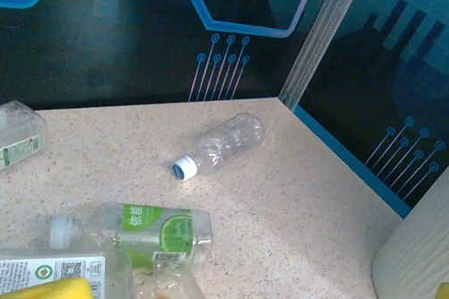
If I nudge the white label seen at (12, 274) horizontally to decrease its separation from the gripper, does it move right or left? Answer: right
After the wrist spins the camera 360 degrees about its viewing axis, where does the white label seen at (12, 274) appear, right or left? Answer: left
